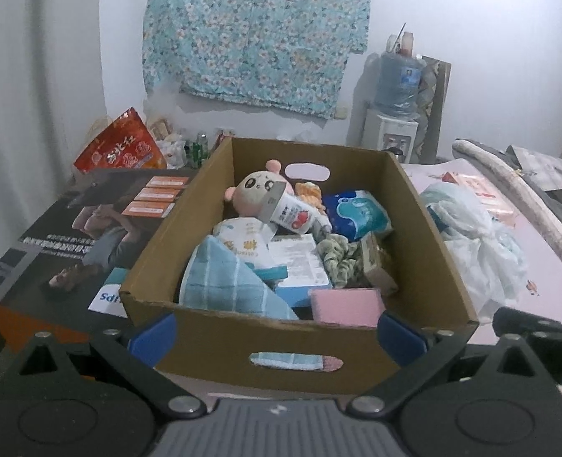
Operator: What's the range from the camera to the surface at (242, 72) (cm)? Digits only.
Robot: 168.9
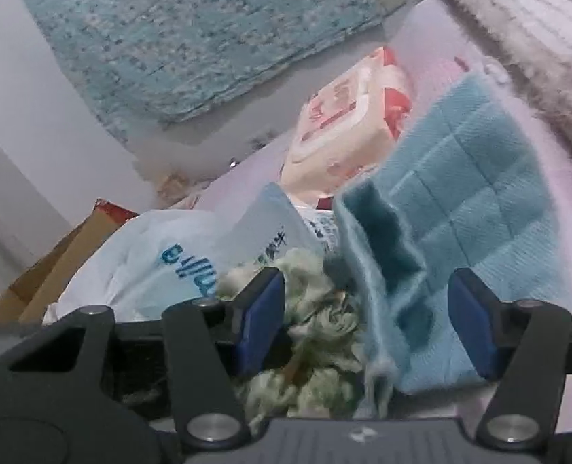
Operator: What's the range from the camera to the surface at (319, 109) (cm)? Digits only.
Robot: 43.8
